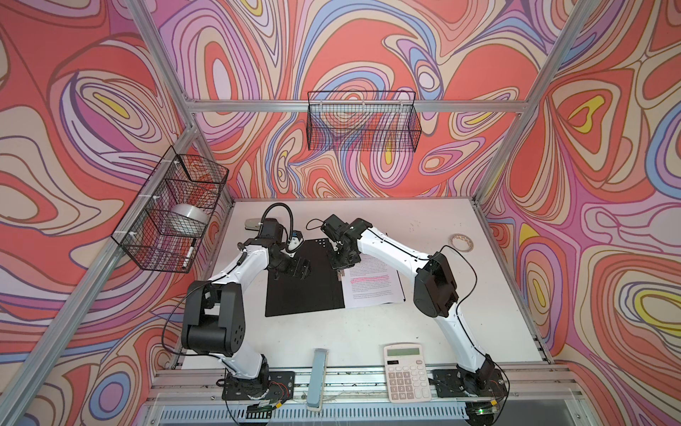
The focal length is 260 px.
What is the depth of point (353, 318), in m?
0.881
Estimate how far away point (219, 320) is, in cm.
45.9
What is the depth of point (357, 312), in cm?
89.3
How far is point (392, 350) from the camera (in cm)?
78.1
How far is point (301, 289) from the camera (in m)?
0.946
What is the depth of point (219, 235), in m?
1.160
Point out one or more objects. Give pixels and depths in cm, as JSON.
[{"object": "grey tape roll in basket", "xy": [200, 216], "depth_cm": 75.0}, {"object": "pink white calculator", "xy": [408, 380], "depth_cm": 73.7}]
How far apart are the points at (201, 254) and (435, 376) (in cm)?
93.2
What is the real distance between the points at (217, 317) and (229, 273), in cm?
8.6
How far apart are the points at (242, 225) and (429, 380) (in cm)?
89.3
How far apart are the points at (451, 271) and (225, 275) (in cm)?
48.9
